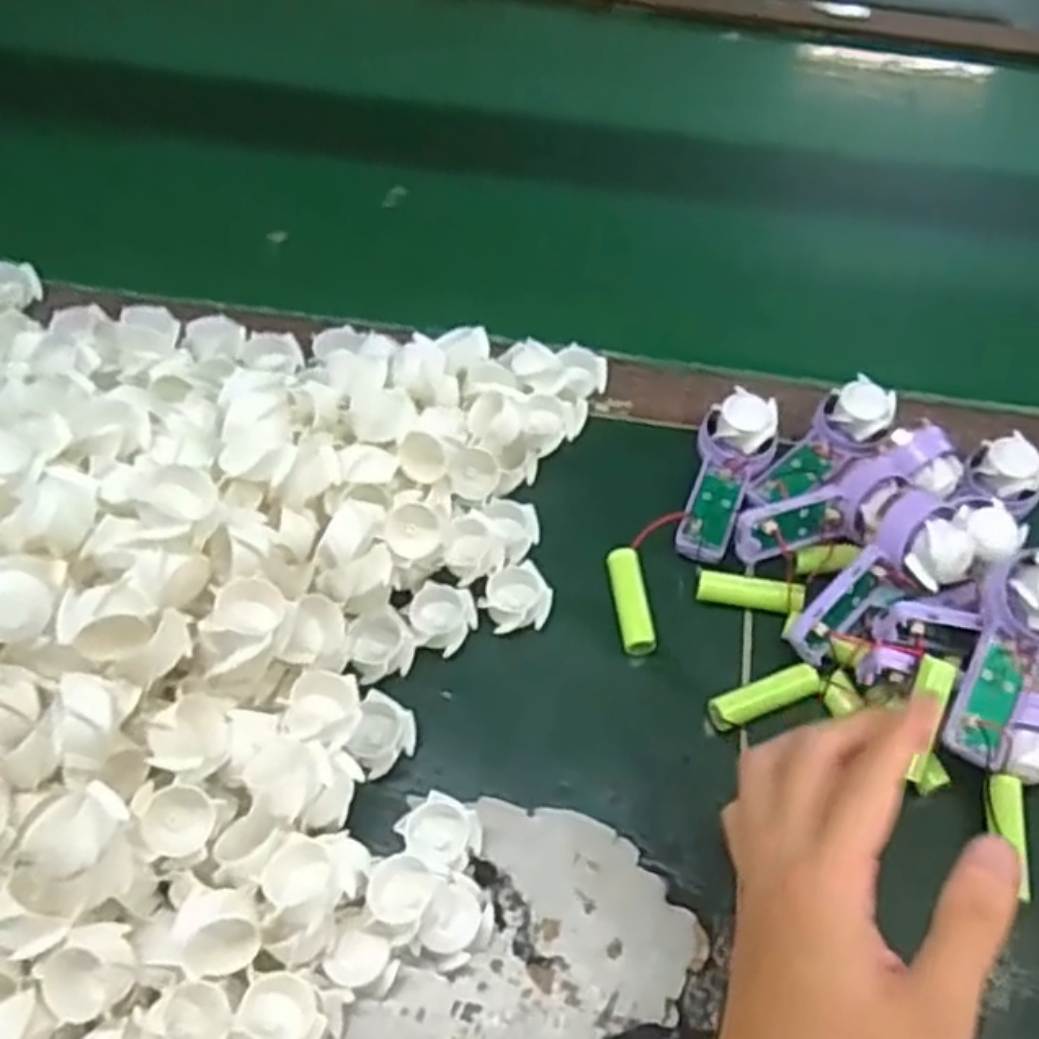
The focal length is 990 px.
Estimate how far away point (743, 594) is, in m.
0.455
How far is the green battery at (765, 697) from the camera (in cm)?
43.4
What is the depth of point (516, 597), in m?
0.444
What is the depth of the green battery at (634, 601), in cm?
45.9
